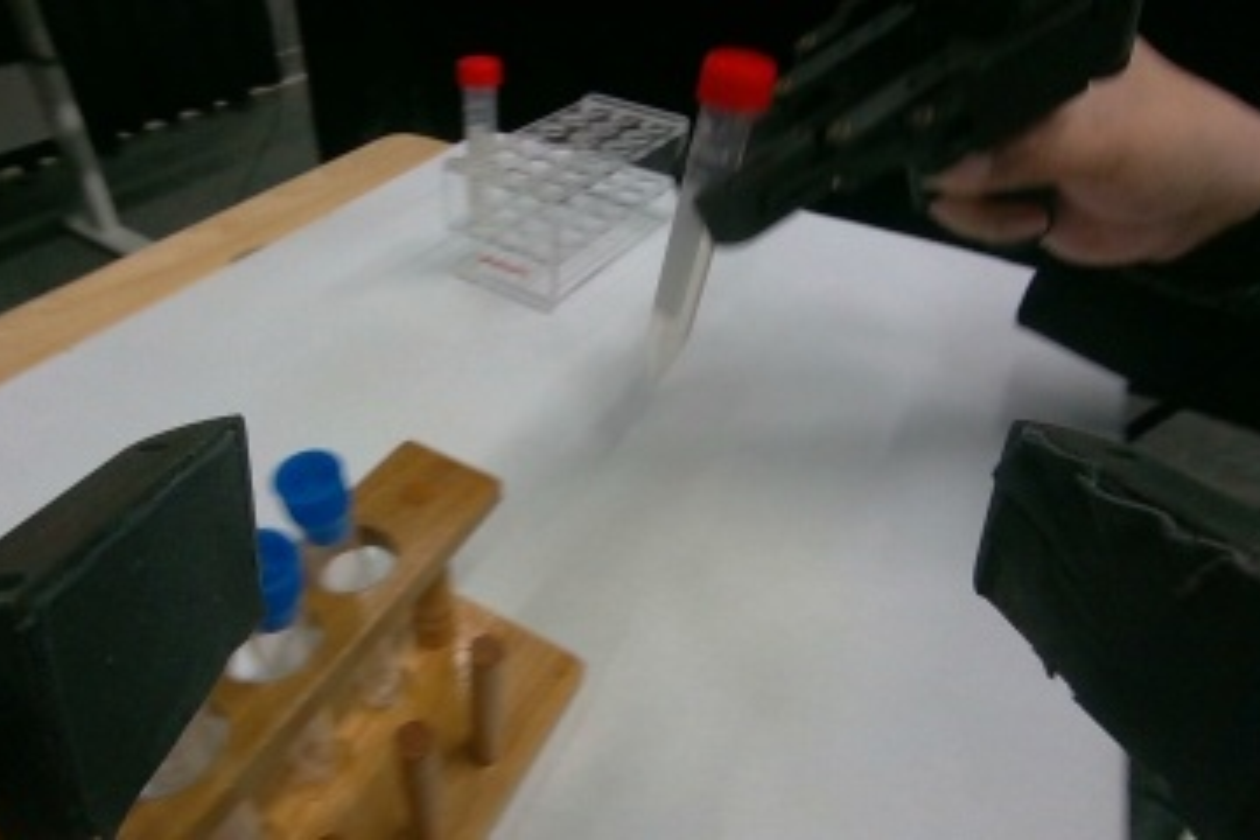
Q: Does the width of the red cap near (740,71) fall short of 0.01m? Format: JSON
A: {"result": false}
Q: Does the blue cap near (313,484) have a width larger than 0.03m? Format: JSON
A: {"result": false}
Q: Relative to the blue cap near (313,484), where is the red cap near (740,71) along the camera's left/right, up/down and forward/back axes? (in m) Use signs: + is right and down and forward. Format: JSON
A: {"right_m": 0.107, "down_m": -0.113, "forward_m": 0.043}
